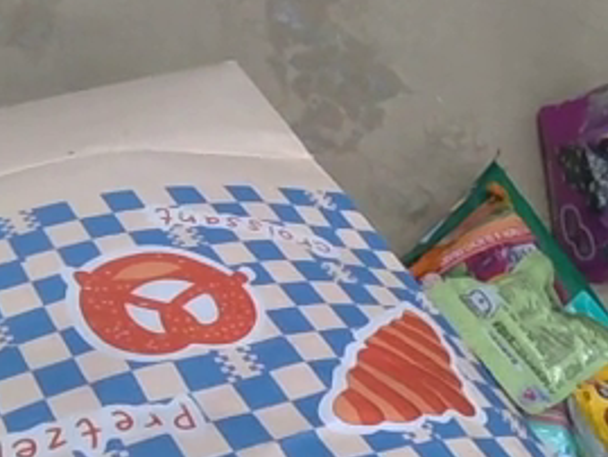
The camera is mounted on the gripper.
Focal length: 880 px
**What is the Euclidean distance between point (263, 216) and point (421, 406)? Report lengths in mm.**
It's about 83 mm.

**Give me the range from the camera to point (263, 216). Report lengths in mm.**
Estimated at 274 mm.

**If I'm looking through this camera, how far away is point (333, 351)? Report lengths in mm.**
231 mm from the camera.

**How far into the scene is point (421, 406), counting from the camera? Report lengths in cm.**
Point (421, 406) sits about 22.2 cm away.

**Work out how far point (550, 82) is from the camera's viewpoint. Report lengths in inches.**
Its depth is about 26.2 in.

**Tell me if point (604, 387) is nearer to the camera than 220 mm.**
nope

